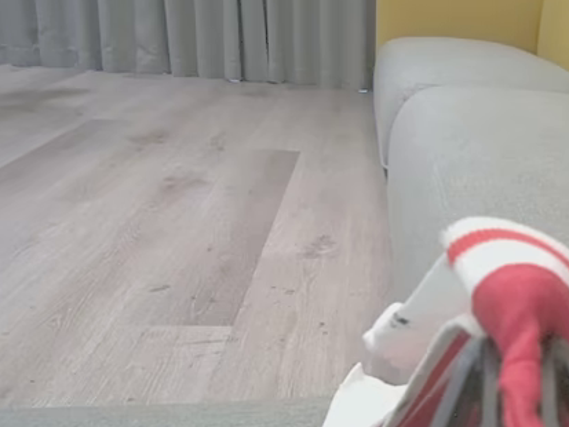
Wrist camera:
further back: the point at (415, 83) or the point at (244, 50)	point at (244, 50)
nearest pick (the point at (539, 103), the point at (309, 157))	point at (539, 103)
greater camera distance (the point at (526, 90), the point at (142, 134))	point at (142, 134)
